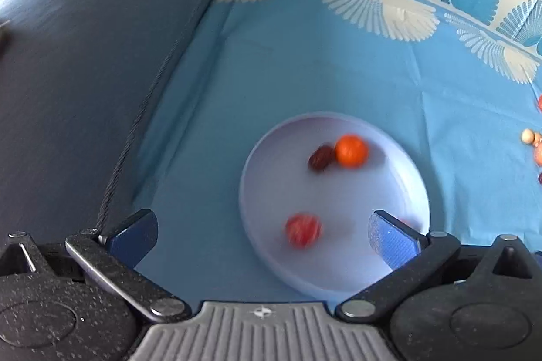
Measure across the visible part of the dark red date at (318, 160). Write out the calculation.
True size ≈ 3.5 cm
Edge pixels: (309, 169), (334, 148)
Apparent size = √((334 − 309)² + (169 − 148)²) = 33 px
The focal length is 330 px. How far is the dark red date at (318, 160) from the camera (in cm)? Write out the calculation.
Distance = focal length × true size / apparent size = 330 × 3.5 / 33 = 35.0 cm
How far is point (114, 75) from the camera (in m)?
0.25
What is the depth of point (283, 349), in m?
0.05
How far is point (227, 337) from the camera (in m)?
0.05
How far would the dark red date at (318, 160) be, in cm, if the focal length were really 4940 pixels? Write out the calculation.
Distance = focal length × true size / apparent size = 4940 × 3.5 / 33 = 523.9 cm
